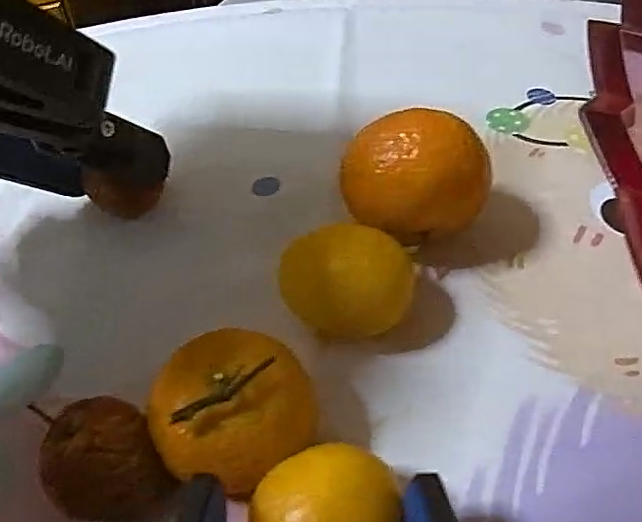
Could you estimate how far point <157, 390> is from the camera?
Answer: 13 centimetres
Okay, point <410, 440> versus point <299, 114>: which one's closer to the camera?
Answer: Point <410, 440>
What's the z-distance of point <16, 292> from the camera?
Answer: 20 centimetres
